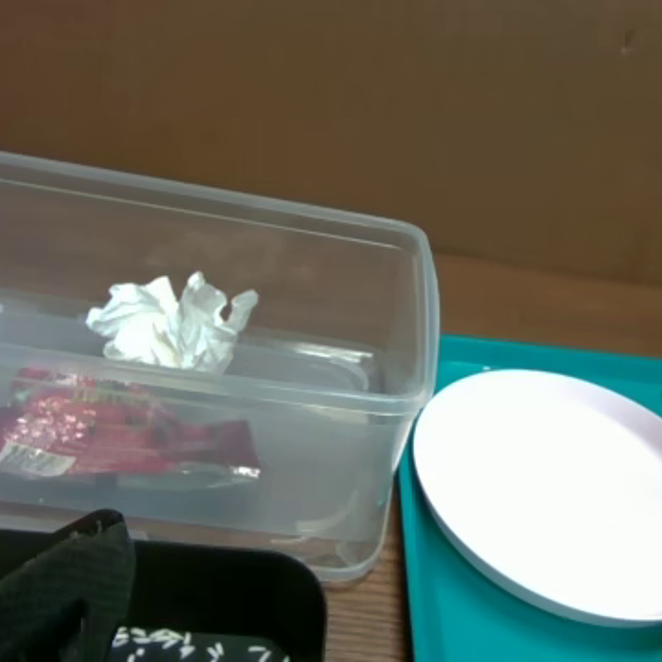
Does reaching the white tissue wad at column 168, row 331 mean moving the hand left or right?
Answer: left
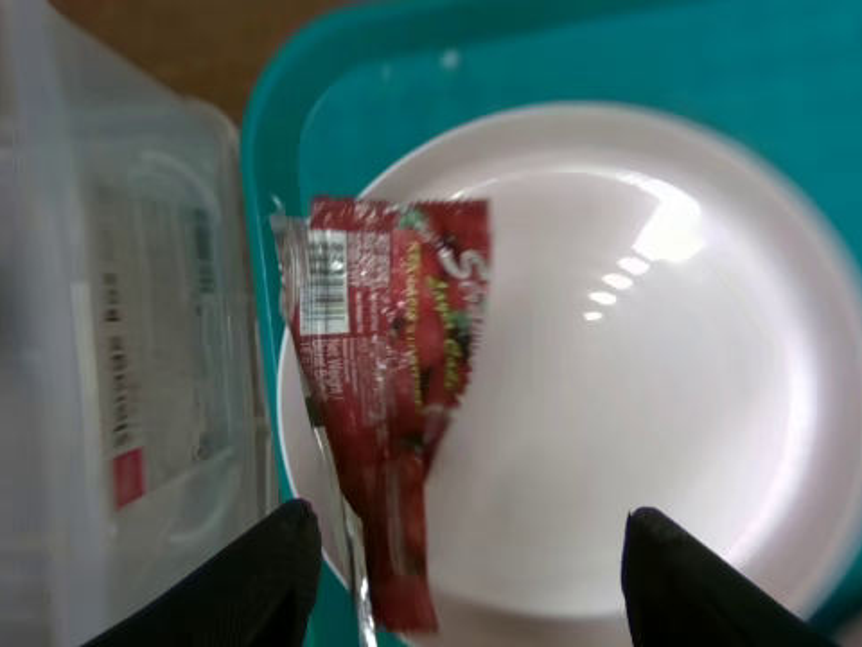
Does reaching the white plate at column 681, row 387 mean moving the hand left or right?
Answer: right
